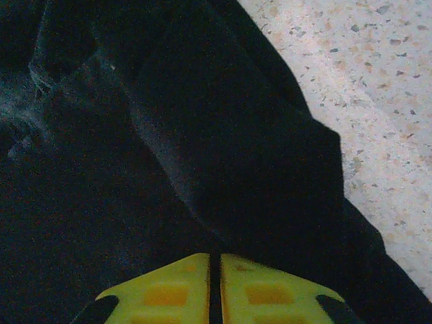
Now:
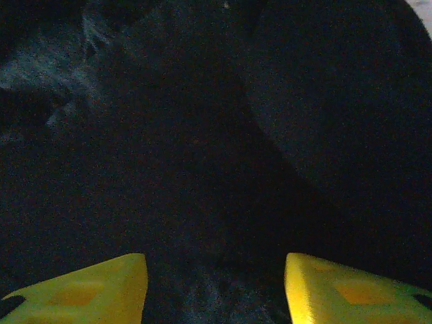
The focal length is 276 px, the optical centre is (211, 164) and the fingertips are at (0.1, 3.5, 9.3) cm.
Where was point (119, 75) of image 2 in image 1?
[62, 115]
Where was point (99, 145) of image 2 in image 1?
[52, 174]
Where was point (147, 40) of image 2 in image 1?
[81, 87]
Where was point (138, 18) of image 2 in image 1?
[72, 71]
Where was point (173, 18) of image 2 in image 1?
[100, 71]
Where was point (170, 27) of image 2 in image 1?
[97, 77]
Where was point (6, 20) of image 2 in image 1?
out of view
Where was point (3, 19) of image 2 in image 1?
out of view
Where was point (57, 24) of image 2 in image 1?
[11, 72]
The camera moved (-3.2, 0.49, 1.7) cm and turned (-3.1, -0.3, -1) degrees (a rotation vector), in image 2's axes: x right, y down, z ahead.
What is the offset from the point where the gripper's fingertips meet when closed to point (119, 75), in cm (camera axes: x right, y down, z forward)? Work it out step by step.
In image 1: (62, 115)
Lens distortion: small
With the camera's turn undone = (62, 115) rotated by (3.1, 0.3, 1) degrees = (63, 97)
Shift in x = 63 − 119 = -56 px
Pixels from centre = 63 − 211 = -148 px
Depth = (focal length × move right − pixels from centre × move ahead) ÷ shift = (276 × (-3.2) − (-148) × 1.7) ÷ (-56) = (-883.2 − (-251.6)) ÷ (-56) = -631.6 ÷ (-56) = 11.3 cm
Right of the camera = (x − centre x) × depth ÷ focal length = (119 − 211) × 11.3 ÷ 276 = -3.8 cm
Down from the camera = (y − centre y) × depth ÷ focal length = (75 − 164) × 11.3 ÷ 276 = -3.6 cm
From the fingertips = (right, down, depth) − fingertips = (-3.8, -3.6, 11.3) − (0.1, 3.5, 9.3) = (-3.9, -7.1, 2.0) cm
If I closed now, would that point be between the fingertips? no
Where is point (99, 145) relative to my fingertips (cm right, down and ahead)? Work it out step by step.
In image 1: (52, 174)
Lens distortion: small
With the camera's turn undone = (52, 174) rotated by (3.1, 0.3, 1) degrees = (54, 156)
Shift in x = 54 − 99 = -45 px
Pixels from centre = 54 − 211 = -157 px
Depth = (focal length × move right − pixels from centre × move ahead) ÷ shift = (276 × (-3.2) − (-157) × 1.7) ÷ (-45) = (-883.2 − (-266.9)) ÷ (-45) = -616.3 ÷ (-45) = 13.7 cm
Right of the camera = (x − centre x) × depth ÷ focal length = (99 − 211) × 13.7 ÷ 276 = -5.6 cm
Down from the camera = (y − centre y) × depth ÷ focal length = (145 − 164) × 13.7 ÷ 276 = -0.9 cm
From the fingertips = (right, down, depth) − fingertips = (-5.6, -0.9, 13.7) − (0.1, 3.5, 9.3) = (-5.7, -4.4, 4.4) cm
If I closed now, would that point be between the fingertips? no
